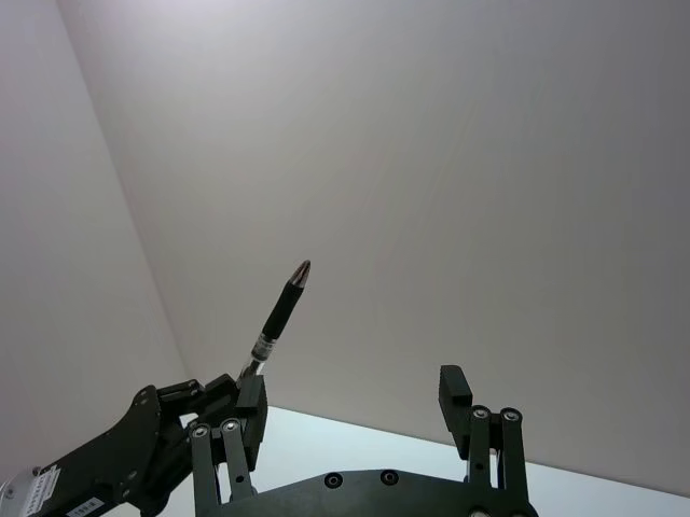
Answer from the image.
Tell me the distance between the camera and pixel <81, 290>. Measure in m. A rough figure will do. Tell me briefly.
Somewhere near 0.88 meters.

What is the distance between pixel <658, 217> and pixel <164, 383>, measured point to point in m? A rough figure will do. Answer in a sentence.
It's about 1.02 meters.

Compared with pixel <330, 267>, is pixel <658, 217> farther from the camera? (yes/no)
No

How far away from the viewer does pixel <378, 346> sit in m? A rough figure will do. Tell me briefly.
Depth: 0.64 meters.

